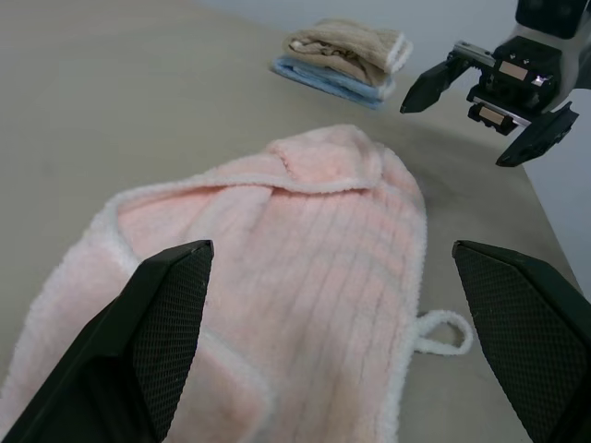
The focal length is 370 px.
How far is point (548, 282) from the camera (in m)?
0.071
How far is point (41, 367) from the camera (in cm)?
14.3
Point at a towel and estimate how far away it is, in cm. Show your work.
Position in the image: (367, 54)
Edge pixels: (304, 29), (403, 65)
Apparent size = sqrt((403 - 304)^2 + (65 - 29)^2) = 105 px
Physical size: about 13.5 cm
Depth = focal length * physical size / apparent size = 370 * 13.5 / 105 = 47.6 cm
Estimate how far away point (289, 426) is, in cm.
14.4
